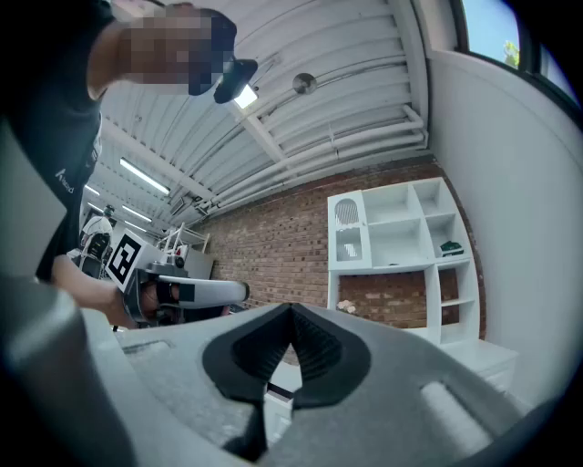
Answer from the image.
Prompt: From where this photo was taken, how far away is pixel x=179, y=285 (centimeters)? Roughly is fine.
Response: around 11 cm

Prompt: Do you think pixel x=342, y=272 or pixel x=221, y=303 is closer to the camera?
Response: pixel x=221, y=303

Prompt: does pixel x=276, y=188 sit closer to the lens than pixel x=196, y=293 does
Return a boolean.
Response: false

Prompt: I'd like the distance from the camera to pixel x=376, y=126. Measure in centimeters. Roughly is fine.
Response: around 138 cm

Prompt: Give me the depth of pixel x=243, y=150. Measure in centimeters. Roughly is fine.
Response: around 201 cm

